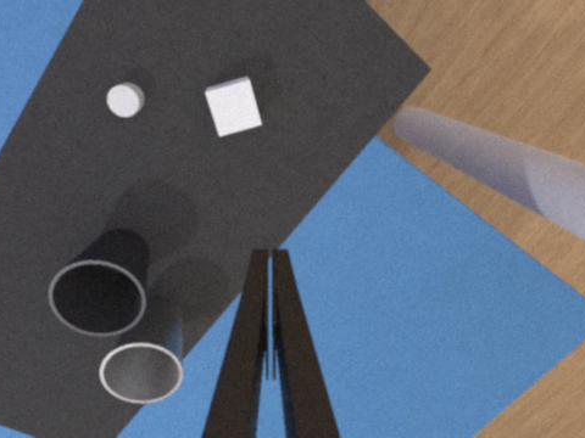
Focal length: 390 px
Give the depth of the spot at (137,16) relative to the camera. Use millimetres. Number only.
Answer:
332
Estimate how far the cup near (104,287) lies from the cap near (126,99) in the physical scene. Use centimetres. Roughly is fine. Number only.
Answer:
20
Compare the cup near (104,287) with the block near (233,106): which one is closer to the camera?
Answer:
block
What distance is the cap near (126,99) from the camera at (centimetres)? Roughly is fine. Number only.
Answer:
34
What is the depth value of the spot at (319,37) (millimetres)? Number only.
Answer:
361
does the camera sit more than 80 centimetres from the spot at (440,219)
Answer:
No.
